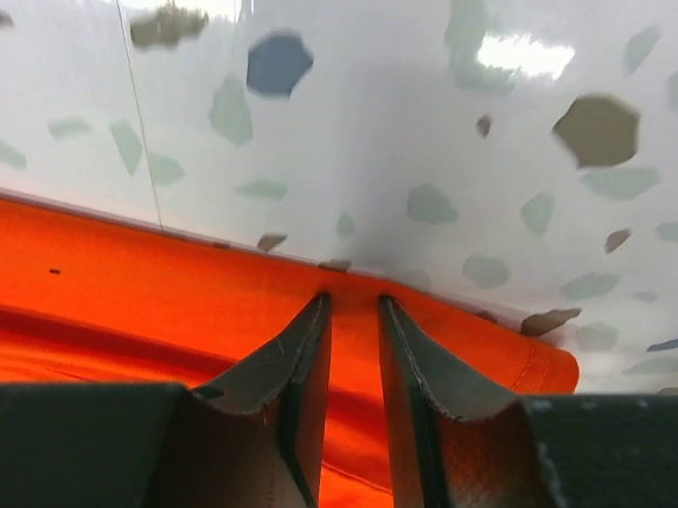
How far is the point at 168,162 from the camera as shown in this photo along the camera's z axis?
11.8cm

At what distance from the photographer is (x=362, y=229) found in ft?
0.419

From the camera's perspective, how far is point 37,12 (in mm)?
94

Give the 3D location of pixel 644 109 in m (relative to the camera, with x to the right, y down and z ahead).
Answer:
(0.064, -0.030, 0.094)

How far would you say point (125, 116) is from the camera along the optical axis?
109 millimetres

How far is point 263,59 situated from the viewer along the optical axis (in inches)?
3.78

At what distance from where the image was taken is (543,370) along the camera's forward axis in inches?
5.94

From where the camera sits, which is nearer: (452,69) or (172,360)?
(452,69)

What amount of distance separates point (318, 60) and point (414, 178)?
36mm

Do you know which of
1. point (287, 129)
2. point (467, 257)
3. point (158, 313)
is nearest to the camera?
point (287, 129)

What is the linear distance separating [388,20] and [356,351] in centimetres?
10.9

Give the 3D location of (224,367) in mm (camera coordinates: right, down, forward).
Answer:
(-42, 42, 173)

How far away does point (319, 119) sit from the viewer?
104mm

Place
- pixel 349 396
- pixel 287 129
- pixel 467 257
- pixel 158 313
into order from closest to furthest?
1. pixel 287 129
2. pixel 467 257
3. pixel 158 313
4. pixel 349 396

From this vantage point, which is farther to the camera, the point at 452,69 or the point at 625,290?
the point at 625,290

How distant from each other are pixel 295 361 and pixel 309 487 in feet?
0.106

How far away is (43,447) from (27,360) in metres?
0.170

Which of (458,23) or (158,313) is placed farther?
(158,313)

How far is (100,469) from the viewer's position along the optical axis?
0.031 metres

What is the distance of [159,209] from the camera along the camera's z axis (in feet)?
0.424

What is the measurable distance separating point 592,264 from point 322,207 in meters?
0.078

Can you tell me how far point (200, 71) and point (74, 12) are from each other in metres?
0.026

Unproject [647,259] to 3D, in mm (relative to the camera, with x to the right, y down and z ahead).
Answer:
(86, 2, 125)
